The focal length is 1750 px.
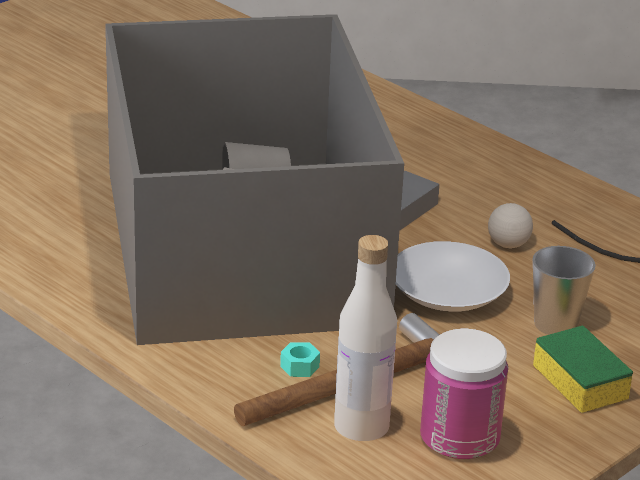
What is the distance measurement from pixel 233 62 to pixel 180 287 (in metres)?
0.417

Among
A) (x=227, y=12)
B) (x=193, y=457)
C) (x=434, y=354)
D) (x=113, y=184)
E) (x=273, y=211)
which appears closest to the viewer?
(x=434, y=354)

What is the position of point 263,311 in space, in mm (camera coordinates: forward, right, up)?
(2015, -65, -82)

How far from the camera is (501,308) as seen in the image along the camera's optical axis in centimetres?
210.2

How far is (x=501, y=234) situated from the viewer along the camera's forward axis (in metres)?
2.190

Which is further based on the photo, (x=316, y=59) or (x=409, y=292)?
(x=316, y=59)

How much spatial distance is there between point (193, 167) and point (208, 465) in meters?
1.003

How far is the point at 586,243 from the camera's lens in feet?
7.307

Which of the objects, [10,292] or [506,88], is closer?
[10,292]

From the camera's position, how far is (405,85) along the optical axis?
4573mm

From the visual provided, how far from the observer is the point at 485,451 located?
1.850m

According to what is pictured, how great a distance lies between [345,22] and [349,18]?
0.60 inches

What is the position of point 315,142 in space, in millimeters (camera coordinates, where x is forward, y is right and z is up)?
(2364, -6, 132)

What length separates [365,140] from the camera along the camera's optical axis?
2110 millimetres

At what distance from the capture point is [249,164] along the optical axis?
7.351 feet

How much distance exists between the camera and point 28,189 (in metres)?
2.299

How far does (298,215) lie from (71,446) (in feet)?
4.664
